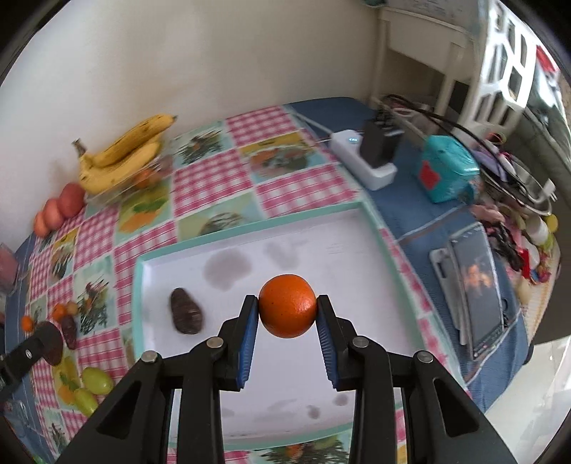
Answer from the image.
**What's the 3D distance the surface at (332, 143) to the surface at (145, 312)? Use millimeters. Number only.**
369

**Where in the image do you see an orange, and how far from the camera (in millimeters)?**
(287, 310), 104 millimetres

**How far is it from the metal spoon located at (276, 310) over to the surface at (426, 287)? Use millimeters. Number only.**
Not visible

